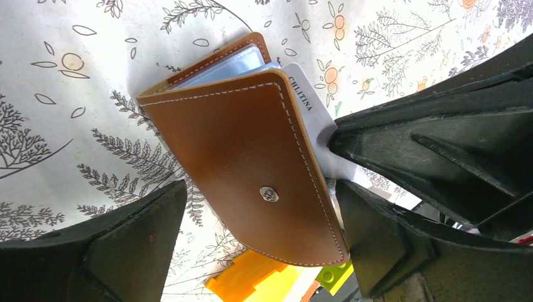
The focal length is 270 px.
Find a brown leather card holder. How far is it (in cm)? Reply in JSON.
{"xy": [228, 122], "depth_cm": 10.4}
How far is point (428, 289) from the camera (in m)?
0.07
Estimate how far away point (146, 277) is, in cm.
9.9
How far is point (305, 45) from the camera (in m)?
0.18
